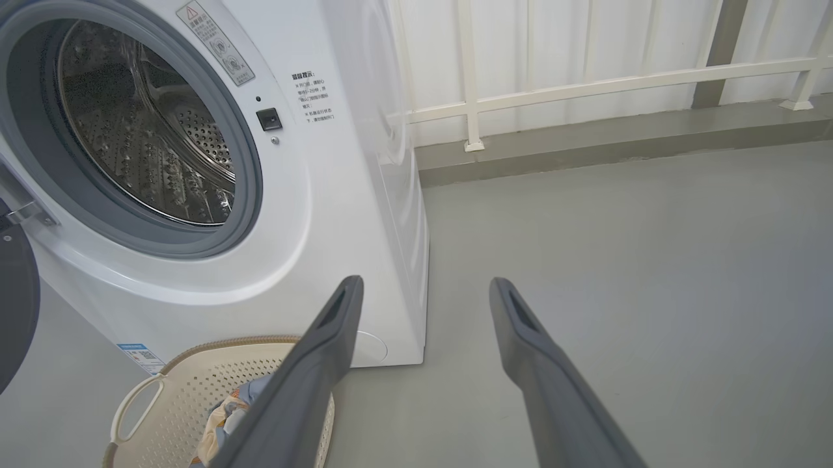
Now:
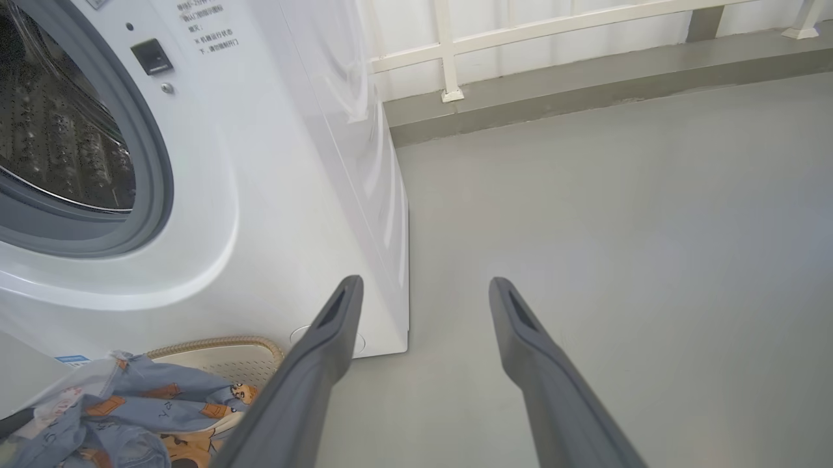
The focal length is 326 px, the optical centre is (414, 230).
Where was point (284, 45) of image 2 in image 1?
[360, 118]
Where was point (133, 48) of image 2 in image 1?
[257, 112]
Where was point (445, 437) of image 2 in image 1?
[452, 440]
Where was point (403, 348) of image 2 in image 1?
[420, 361]
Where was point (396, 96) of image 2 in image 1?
[424, 143]
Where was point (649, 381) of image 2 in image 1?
[635, 405]
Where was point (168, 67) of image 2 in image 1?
[279, 127]
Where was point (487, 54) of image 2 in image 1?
[507, 112]
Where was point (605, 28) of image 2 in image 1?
[615, 94]
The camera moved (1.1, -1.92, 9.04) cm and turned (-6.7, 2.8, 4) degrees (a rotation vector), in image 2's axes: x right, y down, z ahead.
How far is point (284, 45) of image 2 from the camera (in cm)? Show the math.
Same point in image 1: (360, 118)
Lens distortion: small
With the camera's turn undone = (360, 118) rotated by (6.7, -2.8, -4) degrees = (331, 77)
Shift in x = 331 - 284 = 47 px
Pixels from centre = 331 - 414 = -83 px
Depth = (focal length * move right - pixels from centre * move ahead) / shift = (326 * 1.1 - (-83) * 9.04) / 47 = (358.6 - (-750.32)) / 47 = 1108.92 / 47 = 23.6 cm
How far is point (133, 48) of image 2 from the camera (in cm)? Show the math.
Same point in image 1: (257, 112)
Lens distortion: too large to triangulate
Depth by eye ≈ 21.9 cm
